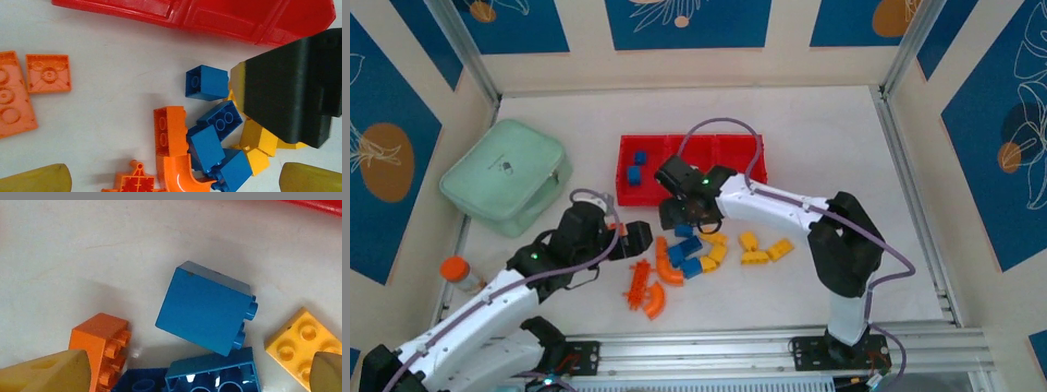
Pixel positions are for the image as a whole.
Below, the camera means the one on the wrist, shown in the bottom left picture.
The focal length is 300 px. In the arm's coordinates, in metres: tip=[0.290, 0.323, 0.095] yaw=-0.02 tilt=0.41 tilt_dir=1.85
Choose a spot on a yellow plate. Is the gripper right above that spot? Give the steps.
Yellow plate: at (307, 346)
Going straight down, the gripper lands at: (213, 324)
Error right in the image: about 0.048 m
Error up in the image: about -0.017 m
Image right, in the arm's axes = (cos(yaw), sin(yaw)) = (cos(-0.02), sin(-0.02)) = (1.000, -0.020)
Image up, in the arm's axes = (-sin(yaw), cos(yaw)) = (0.020, 1.000)
Move = error right * image right + error up * image up = 0.048 * (1.000, -0.020) + (-0.017) * (0.020, 1.000) = (0.048, -0.018) m
Target = tip + move = (0.290, 0.323) + (0.048, -0.018) = (0.338, 0.305) m
Length of the move = sqrt(0.048^2 + (-0.018)^2) = 0.051 m
Lined up (within 0.02 m)? 0.051 >= 0.02, so no
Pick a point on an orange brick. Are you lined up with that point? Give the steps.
Orange brick: at (101, 359)
Going straight down, the gripper lands at: (213, 324)
Error right in the image: about -0.058 m
Error up in the image: about -0.022 m
Image right, in the arm's axes = (cos(yaw), sin(yaw)) = (cos(-0.02), sin(-0.02)) = (1.000, -0.020)
Image up, in the arm's axes = (-sin(yaw), cos(yaw)) = (0.020, 1.000)
Move = error right * image right + error up * image up = -0.058 * (1.000, -0.020) + (-0.022) * (0.020, 1.000) = (-0.058, -0.021) m
Target = tip + move = (0.290, 0.323) + (-0.058, -0.021) = (0.232, 0.302) m
Length of the move = sqrt((-0.058)^2 + (-0.021)^2) = 0.062 m
Lined up (within 0.02 m)? 0.062 >= 0.02, so no
